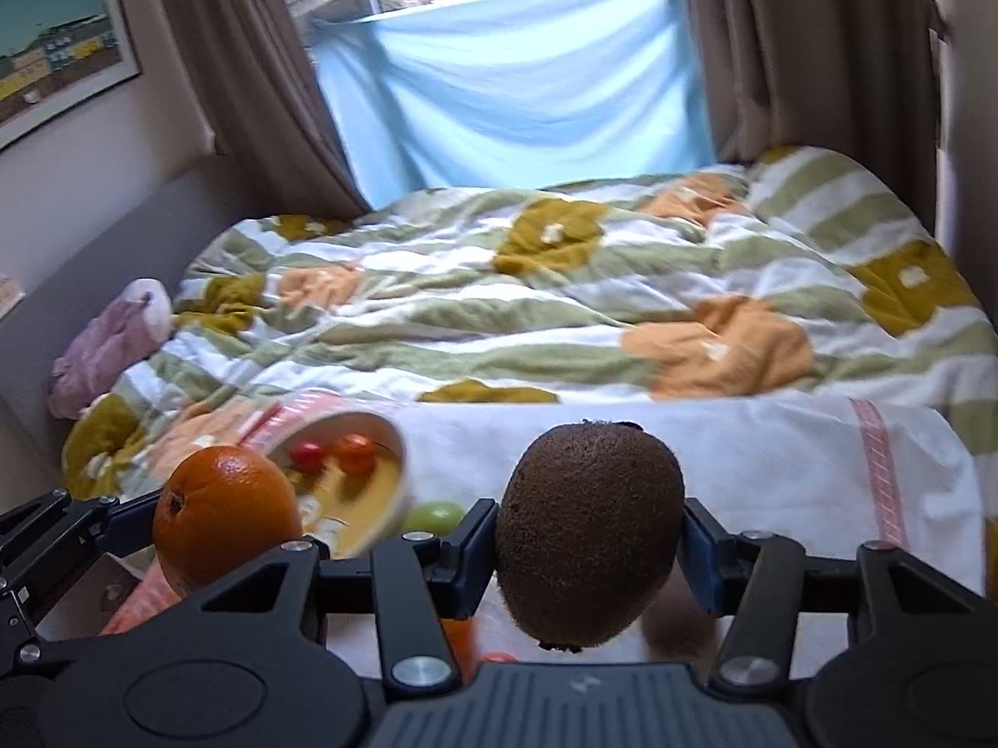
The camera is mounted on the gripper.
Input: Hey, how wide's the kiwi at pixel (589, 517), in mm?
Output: 40
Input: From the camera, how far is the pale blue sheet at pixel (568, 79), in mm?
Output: 1418
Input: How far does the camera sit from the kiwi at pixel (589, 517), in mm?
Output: 115
